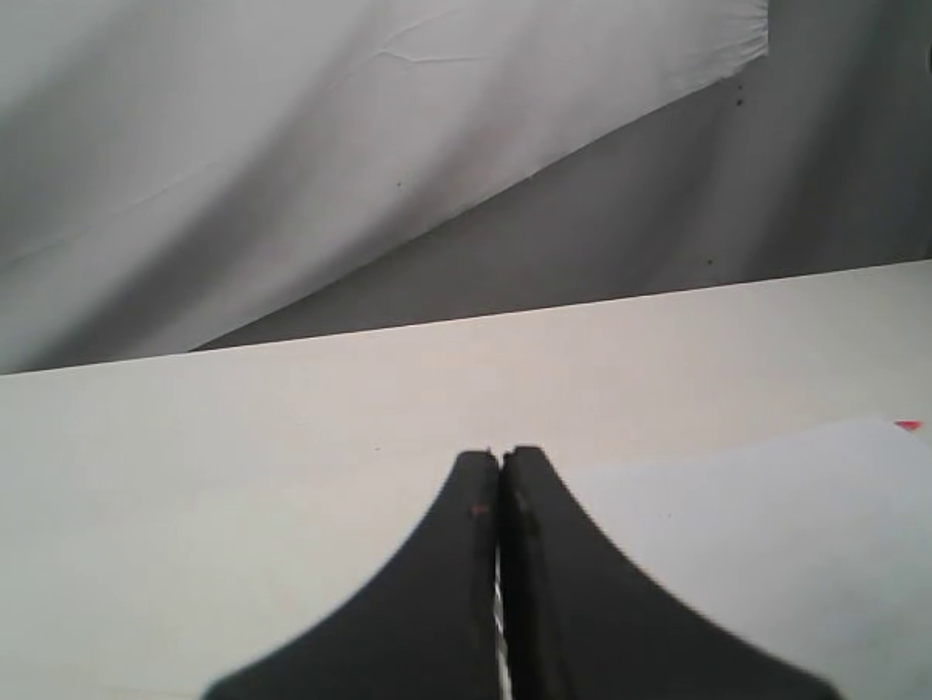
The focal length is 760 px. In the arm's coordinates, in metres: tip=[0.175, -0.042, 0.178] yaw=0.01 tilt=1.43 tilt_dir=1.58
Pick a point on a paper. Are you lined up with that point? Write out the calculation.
Paper: pixel (805, 522)
Where the gripper would land if lowered vertically: below the image
Gap right in the image ≈ 0.182 m
Gap up in the image ≈ 0.248 m
Image right, in the arm's axes = (cos(yaw), sin(yaw)) = (cos(0.01), sin(0.01)) = (1.000, 0.010)
Image up, in the arm's axes = (-sin(yaw), cos(yaw)) = (-0.010, 1.000)
Move = gap right × image right + gap up × image up = 0.182 × (1.000, 0.010) + 0.248 × (-0.010, 1.000) = (0.180, 0.250) m
Goal = tip + move = (0.175, -0.042) + (0.180, 0.250) = (0.355, 0.208) m
Distance to move = √(0.180² + 0.250²) = 0.308 m
Lined up (within 0.02 m)? 0.308 ≥ 0.02, so no
